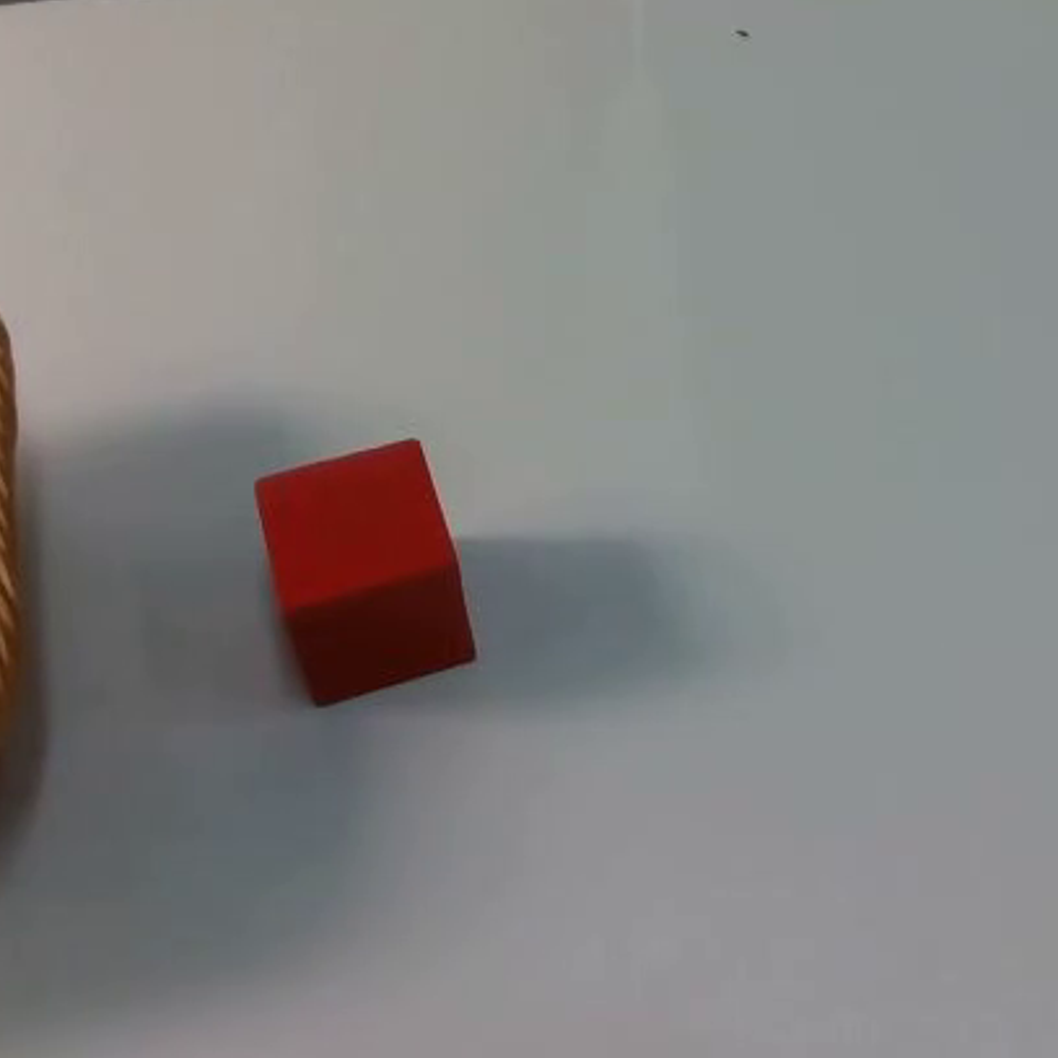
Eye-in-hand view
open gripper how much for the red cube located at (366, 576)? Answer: Probably around 4.8 cm.
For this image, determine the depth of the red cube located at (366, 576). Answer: It's about 43.1 cm away.
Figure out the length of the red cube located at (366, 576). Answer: Somewhere around 6.8 cm.
